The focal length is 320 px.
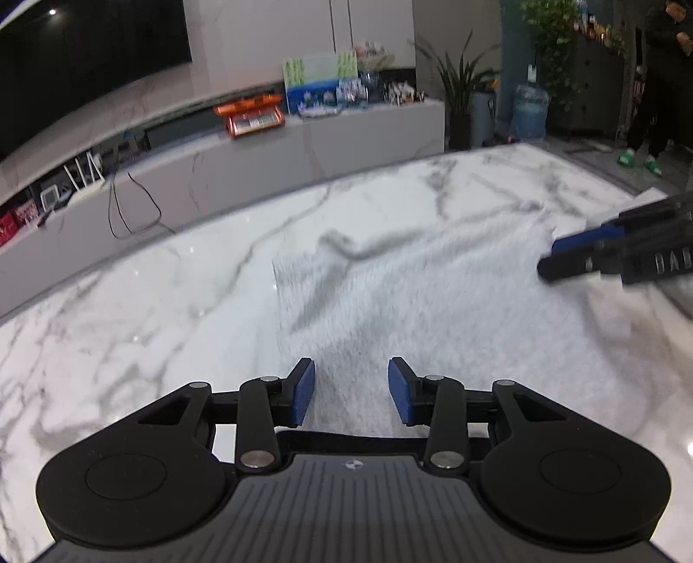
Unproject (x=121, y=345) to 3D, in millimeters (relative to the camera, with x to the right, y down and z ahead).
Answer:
(-209, 52, 234)

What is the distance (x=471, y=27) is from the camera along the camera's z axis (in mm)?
1416

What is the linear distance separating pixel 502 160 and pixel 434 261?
404 millimetres

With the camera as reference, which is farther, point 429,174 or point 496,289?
point 429,174

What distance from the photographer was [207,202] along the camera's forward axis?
125.7 cm

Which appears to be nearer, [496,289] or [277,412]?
[277,412]

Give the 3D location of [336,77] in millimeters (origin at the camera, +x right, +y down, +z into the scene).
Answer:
(-80, -1044, 1358)

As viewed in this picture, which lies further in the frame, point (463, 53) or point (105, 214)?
point (463, 53)

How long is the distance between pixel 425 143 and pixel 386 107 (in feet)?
0.985

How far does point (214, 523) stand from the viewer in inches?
1.67

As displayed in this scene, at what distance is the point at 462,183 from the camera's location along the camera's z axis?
0.413 metres

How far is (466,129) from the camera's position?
63.85 inches

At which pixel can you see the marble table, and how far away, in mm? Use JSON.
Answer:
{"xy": [130, 312], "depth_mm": 267}

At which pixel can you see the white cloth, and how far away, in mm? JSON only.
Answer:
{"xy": [433, 295], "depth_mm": 191}

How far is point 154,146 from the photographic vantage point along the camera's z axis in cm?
120.1

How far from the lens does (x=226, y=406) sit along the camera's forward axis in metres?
0.087

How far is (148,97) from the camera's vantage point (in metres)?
1.055

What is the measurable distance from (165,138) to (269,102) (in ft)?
1.773

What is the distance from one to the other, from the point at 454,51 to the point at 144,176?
176.1cm
